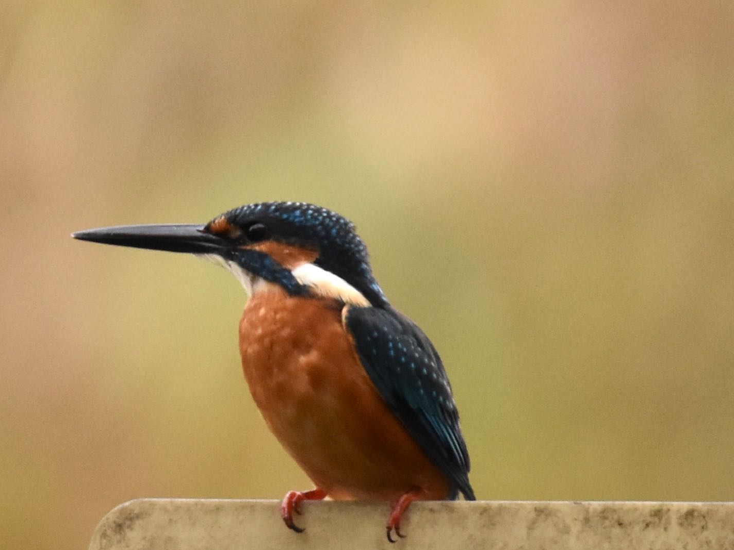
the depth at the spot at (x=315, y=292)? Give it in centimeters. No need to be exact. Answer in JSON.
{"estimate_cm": 49}
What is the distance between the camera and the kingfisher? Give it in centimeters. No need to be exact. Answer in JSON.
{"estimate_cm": 48}
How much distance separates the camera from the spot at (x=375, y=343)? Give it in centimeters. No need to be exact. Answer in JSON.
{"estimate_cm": 48}
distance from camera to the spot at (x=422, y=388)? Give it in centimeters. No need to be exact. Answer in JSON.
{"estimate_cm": 48}
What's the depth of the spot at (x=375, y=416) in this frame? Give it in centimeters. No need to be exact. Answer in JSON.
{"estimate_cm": 47}
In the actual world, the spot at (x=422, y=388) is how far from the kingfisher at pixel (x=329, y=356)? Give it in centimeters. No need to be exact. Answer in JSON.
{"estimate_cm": 3}
